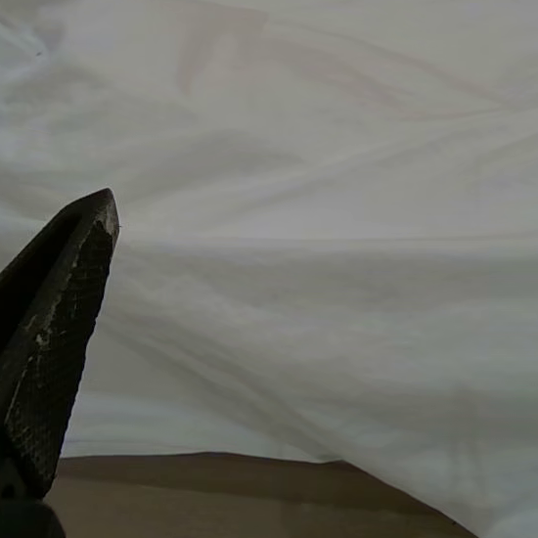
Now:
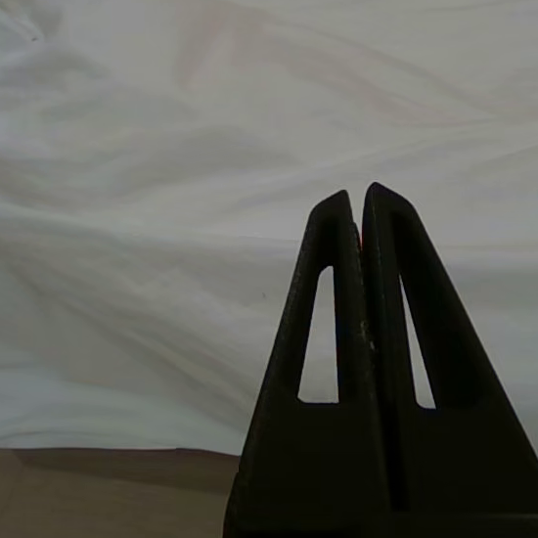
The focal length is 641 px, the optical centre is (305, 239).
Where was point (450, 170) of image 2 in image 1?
[455, 161]
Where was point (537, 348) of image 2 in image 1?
out of view
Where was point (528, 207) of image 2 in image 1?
[536, 194]
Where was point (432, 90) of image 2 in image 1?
[435, 82]
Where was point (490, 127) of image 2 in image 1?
[494, 116]
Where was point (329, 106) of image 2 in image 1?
[331, 104]
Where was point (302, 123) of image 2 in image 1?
[306, 123]
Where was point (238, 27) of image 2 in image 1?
[238, 31]
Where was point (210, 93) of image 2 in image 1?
[213, 97]
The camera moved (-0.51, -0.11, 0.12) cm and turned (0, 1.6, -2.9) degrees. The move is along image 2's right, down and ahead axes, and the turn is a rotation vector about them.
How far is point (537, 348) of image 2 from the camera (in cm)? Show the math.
Match in image 1: out of view, so can't triangulate
Depth ≈ 30.8 cm
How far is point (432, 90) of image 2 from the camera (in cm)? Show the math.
Match in image 1: (435, 82)
Lens distortion: small
With the camera's turn undone = (435, 82) rotated by (0, -1.6, 2.9) degrees = (424, 89)
Parallax in x = 424 - 432 = -8 px, too small to triangulate
Depth ≈ 41.7 cm
